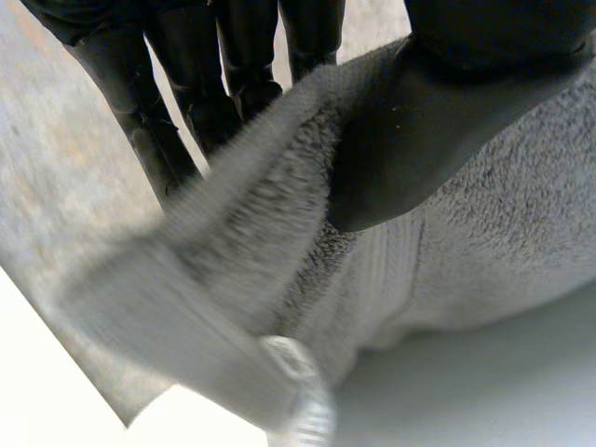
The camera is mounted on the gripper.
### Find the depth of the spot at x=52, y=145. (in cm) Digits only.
55.3

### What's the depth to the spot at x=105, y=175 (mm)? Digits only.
575

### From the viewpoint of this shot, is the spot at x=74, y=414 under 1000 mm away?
yes

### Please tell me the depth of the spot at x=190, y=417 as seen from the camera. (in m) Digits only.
0.479

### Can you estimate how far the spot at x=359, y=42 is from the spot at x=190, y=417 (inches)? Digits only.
27.0

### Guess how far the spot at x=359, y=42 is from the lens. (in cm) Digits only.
68.7

